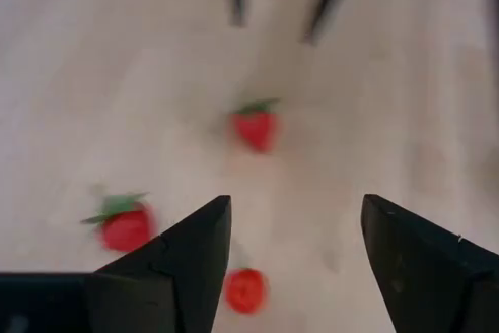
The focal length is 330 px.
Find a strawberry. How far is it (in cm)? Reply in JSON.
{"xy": [124, 219], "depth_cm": 18.9}
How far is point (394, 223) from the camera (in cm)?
8.0
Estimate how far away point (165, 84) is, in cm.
26.6
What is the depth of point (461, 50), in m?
0.338
